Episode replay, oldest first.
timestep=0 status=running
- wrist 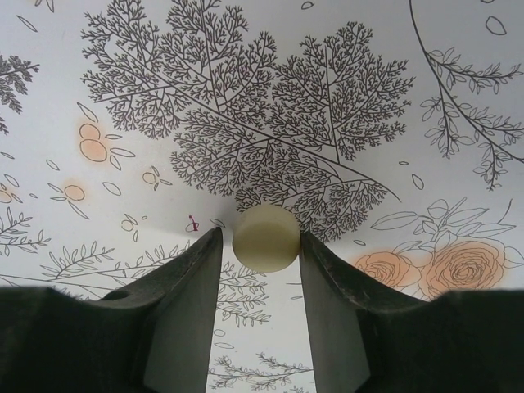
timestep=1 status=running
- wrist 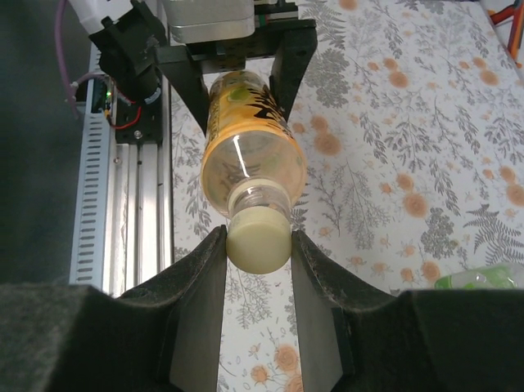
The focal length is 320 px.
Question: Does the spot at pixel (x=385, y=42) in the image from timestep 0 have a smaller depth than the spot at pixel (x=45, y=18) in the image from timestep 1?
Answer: Yes

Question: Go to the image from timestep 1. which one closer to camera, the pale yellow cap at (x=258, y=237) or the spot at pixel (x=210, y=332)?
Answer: The spot at pixel (x=210, y=332)

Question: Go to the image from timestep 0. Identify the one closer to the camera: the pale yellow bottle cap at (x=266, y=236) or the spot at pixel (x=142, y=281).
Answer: The spot at pixel (x=142, y=281)

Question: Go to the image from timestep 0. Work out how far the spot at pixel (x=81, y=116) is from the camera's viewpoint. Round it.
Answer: 13 centimeters

